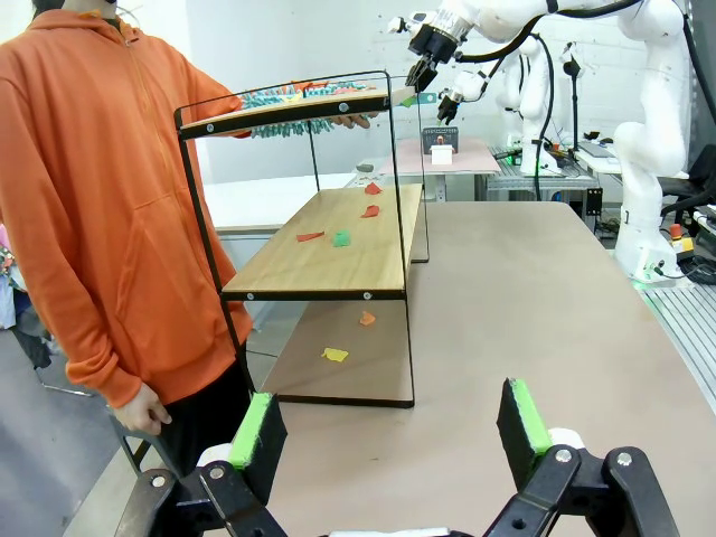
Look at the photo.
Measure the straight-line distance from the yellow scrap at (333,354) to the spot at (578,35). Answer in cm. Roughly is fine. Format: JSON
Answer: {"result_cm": 374}
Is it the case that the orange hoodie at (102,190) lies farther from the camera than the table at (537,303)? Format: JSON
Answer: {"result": false}
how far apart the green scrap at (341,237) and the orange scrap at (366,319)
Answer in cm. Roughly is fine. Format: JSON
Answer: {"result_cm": 17}
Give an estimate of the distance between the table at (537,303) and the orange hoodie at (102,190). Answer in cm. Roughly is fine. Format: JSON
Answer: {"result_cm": 68}
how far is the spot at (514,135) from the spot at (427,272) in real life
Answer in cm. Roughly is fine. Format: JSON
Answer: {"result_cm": 221}
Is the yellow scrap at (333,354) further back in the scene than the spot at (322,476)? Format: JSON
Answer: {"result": true}
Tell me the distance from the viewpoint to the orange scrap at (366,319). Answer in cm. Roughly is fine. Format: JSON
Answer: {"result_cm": 64}
